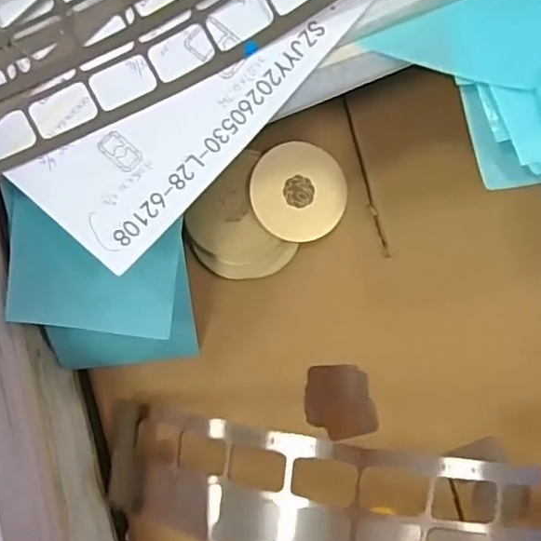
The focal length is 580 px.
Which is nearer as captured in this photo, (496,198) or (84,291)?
(84,291)

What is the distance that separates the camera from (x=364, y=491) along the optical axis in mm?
355

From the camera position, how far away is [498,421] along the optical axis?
36.7 centimetres

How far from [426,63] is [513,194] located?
4.22 inches

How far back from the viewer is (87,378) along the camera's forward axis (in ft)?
1.231

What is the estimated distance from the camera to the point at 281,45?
0.316 m

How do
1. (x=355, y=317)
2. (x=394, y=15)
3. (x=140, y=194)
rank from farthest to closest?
1. (x=355, y=317)
2. (x=394, y=15)
3. (x=140, y=194)

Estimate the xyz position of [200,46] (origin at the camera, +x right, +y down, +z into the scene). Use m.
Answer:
(-0.038, -0.119, 0.314)

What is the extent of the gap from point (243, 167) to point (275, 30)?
0.259ft

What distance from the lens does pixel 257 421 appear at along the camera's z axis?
1.185 feet

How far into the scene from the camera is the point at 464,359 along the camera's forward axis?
374mm

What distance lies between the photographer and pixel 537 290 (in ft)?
1.224

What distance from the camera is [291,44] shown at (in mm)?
316

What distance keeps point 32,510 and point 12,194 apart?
168mm

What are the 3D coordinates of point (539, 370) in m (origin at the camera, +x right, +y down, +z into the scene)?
(0.161, 0.061, 0.370)

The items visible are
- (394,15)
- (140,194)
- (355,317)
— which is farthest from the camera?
(355,317)

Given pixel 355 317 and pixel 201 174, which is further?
pixel 355 317

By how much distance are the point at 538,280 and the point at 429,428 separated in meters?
0.111

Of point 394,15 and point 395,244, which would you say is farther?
point 395,244

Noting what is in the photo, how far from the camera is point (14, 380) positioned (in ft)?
0.985

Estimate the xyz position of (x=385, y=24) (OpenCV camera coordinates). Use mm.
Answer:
(59, -128, 323)

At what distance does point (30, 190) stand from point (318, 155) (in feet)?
0.582
